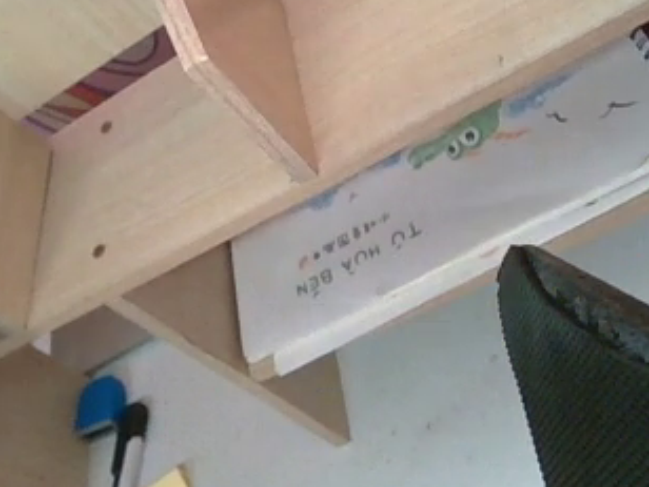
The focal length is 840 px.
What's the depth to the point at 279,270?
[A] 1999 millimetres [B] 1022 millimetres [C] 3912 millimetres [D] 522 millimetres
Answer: [D]
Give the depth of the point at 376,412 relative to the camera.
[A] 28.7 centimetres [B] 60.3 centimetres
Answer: [B]
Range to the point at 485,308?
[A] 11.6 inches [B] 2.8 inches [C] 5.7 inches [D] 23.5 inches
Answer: [D]
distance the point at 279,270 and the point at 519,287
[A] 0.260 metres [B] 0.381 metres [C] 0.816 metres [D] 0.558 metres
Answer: [B]
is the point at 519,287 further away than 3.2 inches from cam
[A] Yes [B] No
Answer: [A]
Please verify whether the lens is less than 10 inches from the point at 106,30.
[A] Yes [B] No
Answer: [B]
